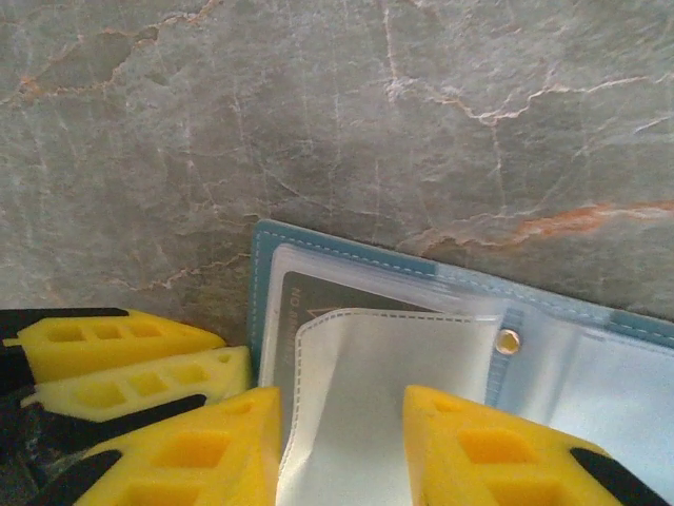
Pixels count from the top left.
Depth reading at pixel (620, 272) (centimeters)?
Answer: 9.8 centimetres.
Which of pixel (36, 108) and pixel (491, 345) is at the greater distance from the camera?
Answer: Pixel (36, 108).
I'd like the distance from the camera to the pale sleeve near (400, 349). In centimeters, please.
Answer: 11.5 centimetres.
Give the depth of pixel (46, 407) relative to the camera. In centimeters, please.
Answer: 8.9 centimetres.
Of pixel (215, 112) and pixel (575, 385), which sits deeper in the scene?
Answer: Pixel (215, 112).
